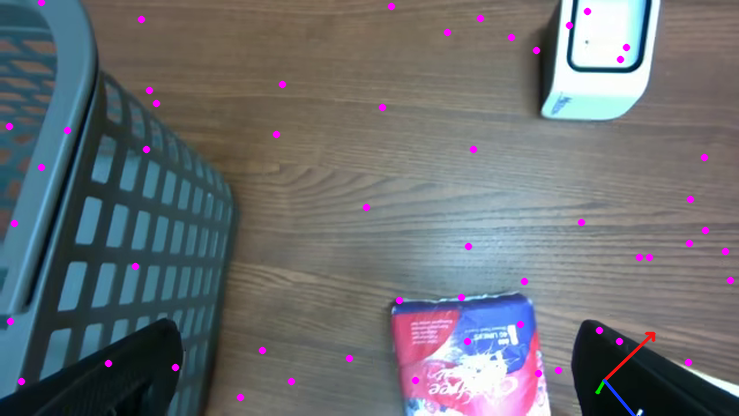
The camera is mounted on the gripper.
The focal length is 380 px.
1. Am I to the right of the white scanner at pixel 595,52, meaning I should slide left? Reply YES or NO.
NO
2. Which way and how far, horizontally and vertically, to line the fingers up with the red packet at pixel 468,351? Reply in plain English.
Lining the jaws up with the red packet at pixel 468,351 requires a translation of 8.9 centimetres right and 19.6 centimetres down.
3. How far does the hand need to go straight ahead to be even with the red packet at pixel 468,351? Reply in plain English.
The remaining forward travel before the fingers are even with the red packet at pixel 468,351 is 17.9 centimetres.
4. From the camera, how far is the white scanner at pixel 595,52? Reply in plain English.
The white scanner at pixel 595,52 sits 37.2 centimetres from the camera.
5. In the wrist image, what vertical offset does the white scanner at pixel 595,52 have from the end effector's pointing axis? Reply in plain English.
Relative to where the jaws point in the wrist view, the white scanner at pixel 595,52 is 4.9 centimetres up.
